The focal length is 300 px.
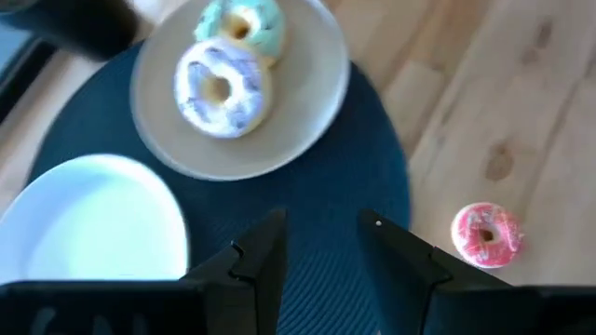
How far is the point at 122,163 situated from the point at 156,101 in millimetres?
66

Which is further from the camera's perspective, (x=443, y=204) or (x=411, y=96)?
(x=411, y=96)

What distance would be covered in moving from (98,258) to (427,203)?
305 millimetres

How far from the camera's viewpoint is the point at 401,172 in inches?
10.26

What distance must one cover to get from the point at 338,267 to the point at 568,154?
21.2 cm

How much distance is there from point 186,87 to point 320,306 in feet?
0.705

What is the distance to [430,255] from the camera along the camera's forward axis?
2.79 inches

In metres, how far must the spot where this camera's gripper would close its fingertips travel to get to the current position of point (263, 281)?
0.051

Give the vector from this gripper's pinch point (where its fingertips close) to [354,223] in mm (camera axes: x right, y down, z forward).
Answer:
(36, 26, 147)

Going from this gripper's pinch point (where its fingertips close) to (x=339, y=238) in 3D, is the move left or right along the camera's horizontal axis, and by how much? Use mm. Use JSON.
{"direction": "right", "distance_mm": 23}

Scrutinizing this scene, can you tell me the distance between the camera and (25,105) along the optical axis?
0.344 m

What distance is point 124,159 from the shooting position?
275mm

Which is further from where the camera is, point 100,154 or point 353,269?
point 100,154

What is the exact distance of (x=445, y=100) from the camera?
27.2 cm

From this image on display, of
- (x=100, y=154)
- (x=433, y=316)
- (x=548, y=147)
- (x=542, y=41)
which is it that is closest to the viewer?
(x=433, y=316)

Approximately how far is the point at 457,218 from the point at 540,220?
67mm

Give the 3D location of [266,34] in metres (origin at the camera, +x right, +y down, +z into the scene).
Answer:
(-0.030, -0.123, 0.271)

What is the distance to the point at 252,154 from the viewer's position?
0.271 m

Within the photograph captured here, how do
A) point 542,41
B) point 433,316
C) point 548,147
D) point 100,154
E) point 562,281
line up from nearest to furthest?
point 433,316 < point 562,281 < point 548,147 < point 542,41 < point 100,154

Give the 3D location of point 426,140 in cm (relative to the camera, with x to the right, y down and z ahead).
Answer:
(11.1, -2.6, 26.6)

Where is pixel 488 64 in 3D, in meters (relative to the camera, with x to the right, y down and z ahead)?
(0.173, -0.097, 0.274)

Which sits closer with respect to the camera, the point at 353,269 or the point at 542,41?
the point at 353,269

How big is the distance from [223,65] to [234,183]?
0.341 ft

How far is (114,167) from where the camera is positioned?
283 mm

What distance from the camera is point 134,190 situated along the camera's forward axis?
288mm

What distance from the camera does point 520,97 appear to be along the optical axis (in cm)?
26.3

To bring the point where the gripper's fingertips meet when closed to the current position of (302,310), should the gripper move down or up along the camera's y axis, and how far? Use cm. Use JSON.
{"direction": "down", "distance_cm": 9.6}
